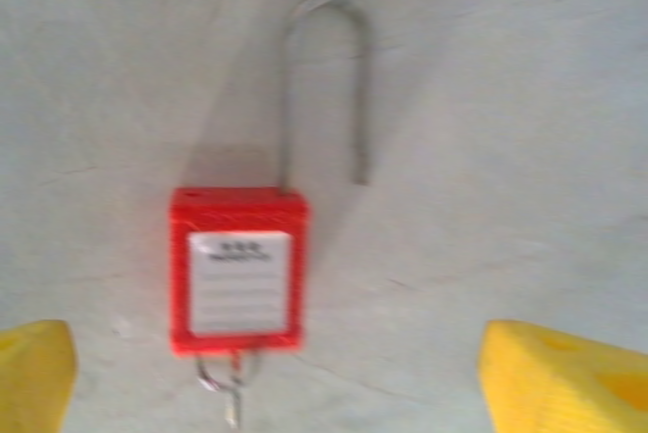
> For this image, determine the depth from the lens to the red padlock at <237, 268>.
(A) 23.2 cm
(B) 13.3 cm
(B)
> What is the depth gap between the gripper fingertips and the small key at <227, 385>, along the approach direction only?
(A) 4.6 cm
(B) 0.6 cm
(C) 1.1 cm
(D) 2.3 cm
(A)
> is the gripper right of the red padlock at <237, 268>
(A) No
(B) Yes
(B)
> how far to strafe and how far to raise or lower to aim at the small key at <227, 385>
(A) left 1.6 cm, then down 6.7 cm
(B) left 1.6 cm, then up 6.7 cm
(A)
